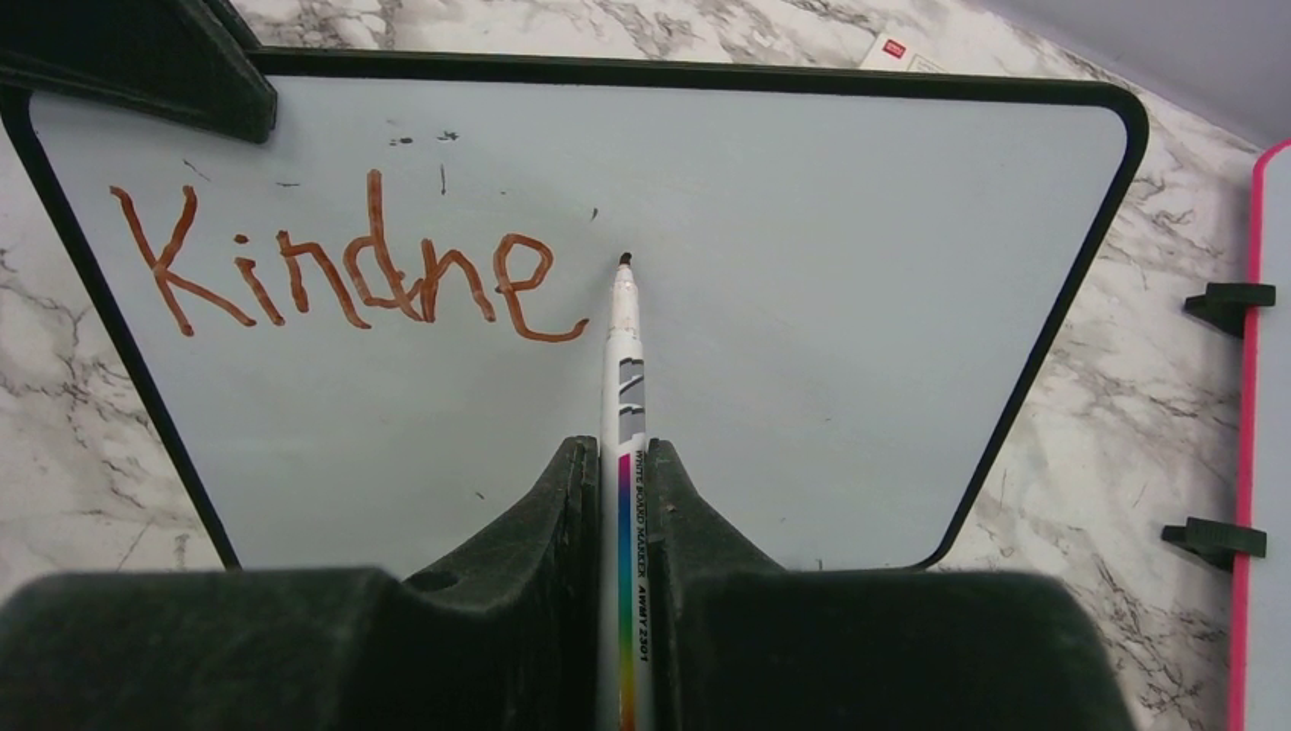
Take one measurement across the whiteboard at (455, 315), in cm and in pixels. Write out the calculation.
True span ≈ 29.4 cm
Edges: (98, 305), (1052, 333)
Span in pixels = √((1052 − 98)² + (333 − 305)²) = 954 px
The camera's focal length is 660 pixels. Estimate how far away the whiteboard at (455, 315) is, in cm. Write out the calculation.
Distance from the camera = focal length × true span / span in pixels = 660 × 29.4 / 954 = 20.3 cm
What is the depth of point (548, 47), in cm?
40.6
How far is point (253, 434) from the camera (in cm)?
21.7
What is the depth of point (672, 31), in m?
0.424
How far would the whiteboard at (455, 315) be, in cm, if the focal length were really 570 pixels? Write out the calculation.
Distance from the camera = focal length × true span / span in pixels = 570 × 29.4 / 954 = 17.6 cm
